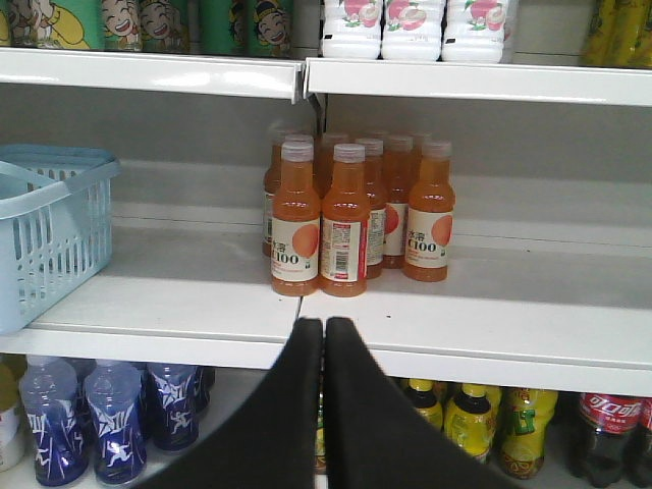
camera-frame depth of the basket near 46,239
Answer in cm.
about 57.1 centimetres
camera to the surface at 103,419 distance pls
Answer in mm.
about 689 millimetres
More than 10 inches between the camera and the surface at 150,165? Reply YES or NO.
YES
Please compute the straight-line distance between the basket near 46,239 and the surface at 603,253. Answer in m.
about 0.833 metres
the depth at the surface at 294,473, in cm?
about 6.0 centimetres
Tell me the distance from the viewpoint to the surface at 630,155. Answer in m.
about 0.809 metres
